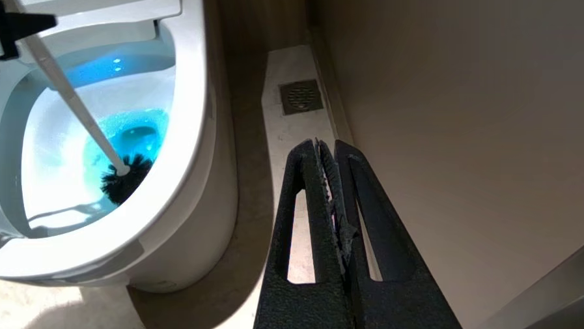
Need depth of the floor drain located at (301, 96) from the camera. 109.0 centimetres
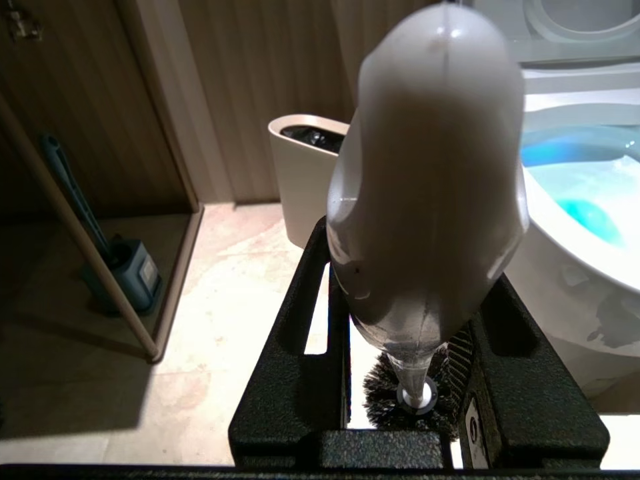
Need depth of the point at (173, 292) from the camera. 99.2 centimetres
